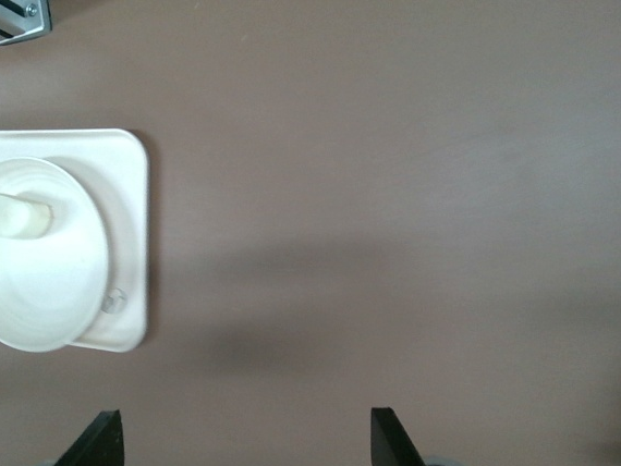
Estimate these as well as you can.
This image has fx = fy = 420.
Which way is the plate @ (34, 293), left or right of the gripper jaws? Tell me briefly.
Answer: Left.
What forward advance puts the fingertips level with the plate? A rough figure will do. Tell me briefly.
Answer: 29 centimeters or so.
